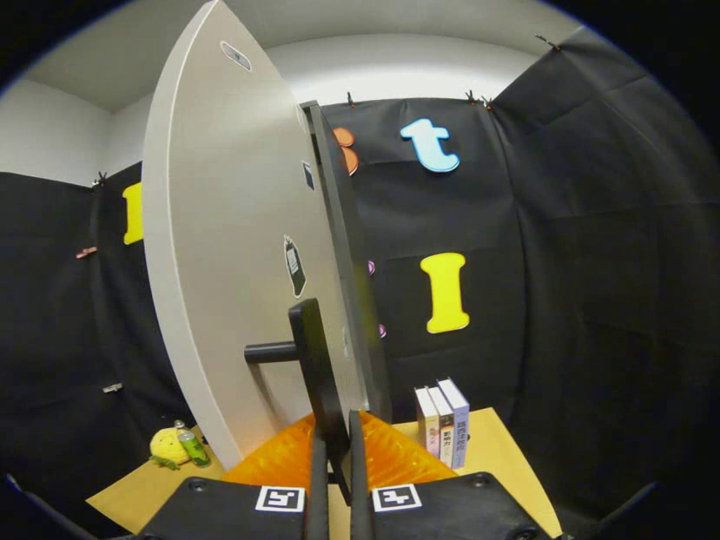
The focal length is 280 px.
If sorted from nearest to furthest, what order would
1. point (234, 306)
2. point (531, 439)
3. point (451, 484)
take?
point (451, 484) < point (234, 306) < point (531, 439)

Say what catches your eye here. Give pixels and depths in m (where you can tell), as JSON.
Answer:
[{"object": "orange ribbed mat", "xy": [394, 459]}, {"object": "tan bench", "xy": [498, 455], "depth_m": 0.506}, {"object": "yellow plush toy", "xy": [168, 446], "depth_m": 0.552}]

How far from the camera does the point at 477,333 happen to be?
0.94 m

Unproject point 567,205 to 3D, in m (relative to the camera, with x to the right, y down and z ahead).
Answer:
(0.677, -0.257, 0.724)

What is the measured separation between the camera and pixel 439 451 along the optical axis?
1.648 feet

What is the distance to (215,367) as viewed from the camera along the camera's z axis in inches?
3.75

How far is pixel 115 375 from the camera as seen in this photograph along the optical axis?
30.95 inches

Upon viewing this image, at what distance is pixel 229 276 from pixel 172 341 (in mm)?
47

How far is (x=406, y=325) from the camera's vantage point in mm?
939

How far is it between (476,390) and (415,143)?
3.541 ft

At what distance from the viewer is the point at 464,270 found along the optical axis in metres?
0.94

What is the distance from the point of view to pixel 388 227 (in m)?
0.94

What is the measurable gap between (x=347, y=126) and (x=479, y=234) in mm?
659

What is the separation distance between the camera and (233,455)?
0.287ft

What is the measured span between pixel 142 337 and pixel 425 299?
3.597 ft

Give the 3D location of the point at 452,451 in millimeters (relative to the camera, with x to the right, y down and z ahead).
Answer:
(222, 464, 498)

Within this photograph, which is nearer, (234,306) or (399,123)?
(234,306)

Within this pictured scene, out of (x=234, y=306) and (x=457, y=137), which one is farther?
(x=457, y=137)
